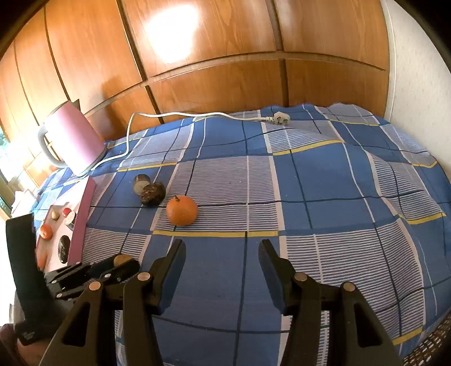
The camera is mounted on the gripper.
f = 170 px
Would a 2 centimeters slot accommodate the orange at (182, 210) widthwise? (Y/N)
N
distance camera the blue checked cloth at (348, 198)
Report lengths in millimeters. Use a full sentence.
The estimated depth of the blue checked cloth at (348, 198) from the camera is 193 millimeters.
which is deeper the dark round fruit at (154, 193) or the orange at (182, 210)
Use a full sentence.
Of the dark round fruit at (154, 193) and the orange at (182, 210), the one farther from the camera is the dark round fruit.
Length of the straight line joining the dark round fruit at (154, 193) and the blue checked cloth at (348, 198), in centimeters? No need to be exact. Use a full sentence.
The direct distance between the dark round fruit at (154, 193) and the blue checked cloth at (348, 198) works out to 28 centimeters.
